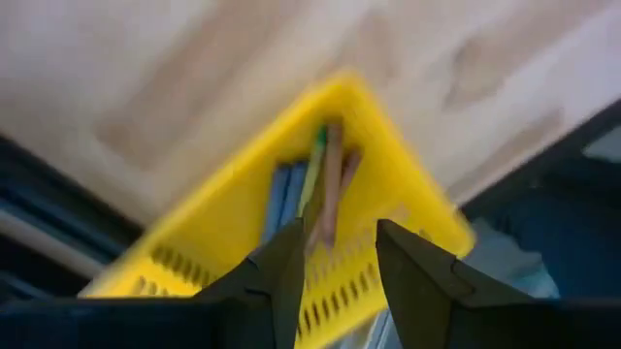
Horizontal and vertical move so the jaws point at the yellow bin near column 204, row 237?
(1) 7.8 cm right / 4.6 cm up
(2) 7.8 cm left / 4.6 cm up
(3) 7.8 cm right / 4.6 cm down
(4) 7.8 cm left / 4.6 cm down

(4) 7.8 cm left / 4.6 cm down

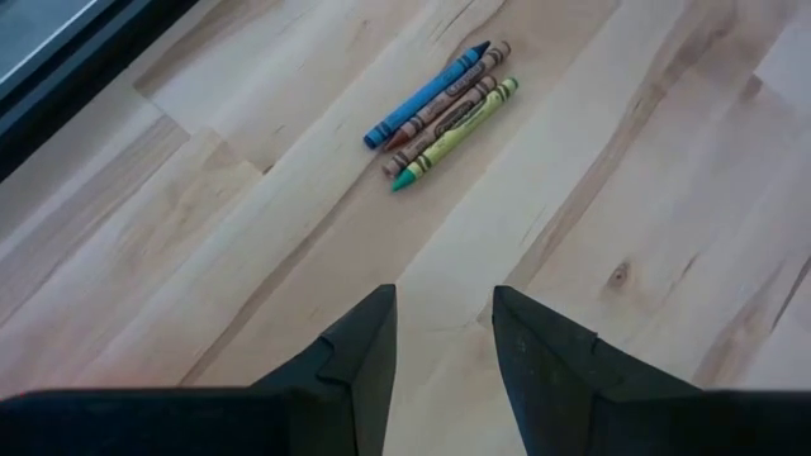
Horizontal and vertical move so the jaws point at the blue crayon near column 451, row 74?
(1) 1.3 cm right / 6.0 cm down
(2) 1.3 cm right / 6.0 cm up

(2) 1.3 cm right / 6.0 cm up

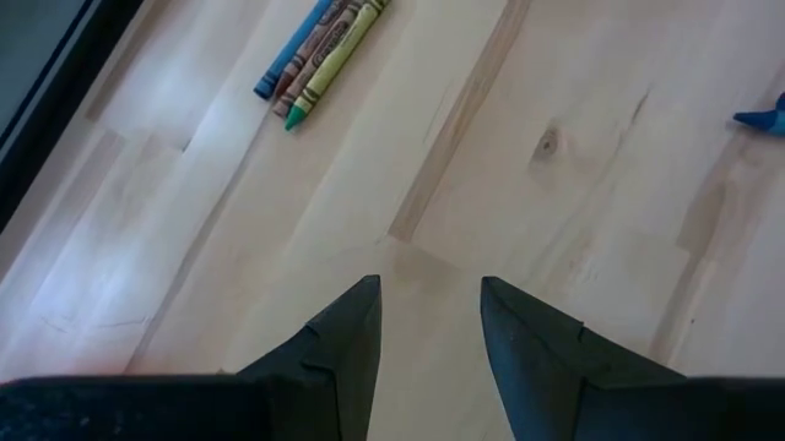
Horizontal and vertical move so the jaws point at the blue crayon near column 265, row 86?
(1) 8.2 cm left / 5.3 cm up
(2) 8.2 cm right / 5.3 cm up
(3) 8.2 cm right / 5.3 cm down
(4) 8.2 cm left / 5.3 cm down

(1) 8.2 cm left / 5.3 cm up

